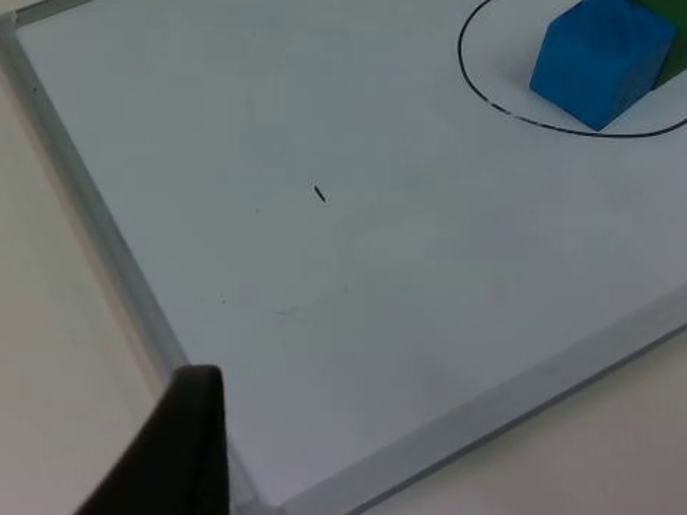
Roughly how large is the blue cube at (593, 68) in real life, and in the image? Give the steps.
Real size ≈ 6.8 cm
Edge pixels: (569, 112), (632, 2)
Size in the image = sqrt((632 - 569)^2 + (112 - 2)^2) = 127 px
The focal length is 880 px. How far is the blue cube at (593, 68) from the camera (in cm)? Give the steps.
Distance = focal length * real size / size in the image = 880 * 6.8 / 127 = 47.1 cm
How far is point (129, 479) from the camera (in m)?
0.09
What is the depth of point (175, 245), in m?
0.47
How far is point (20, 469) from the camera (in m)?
0.40
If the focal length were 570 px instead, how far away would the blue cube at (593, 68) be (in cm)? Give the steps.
Distance = focal length * real size / size in the image = 570 * 6.8 / 127 = 30.5 cm
